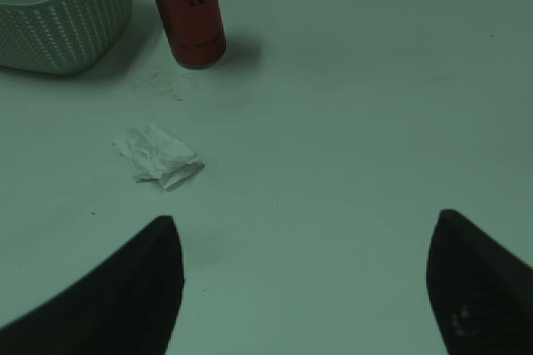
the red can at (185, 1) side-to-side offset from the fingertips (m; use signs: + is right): -0.096
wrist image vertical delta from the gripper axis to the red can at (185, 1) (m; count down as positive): -0.023
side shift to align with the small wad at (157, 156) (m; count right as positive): -0.115
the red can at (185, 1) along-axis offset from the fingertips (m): 0.322
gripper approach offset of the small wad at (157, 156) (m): 0.248
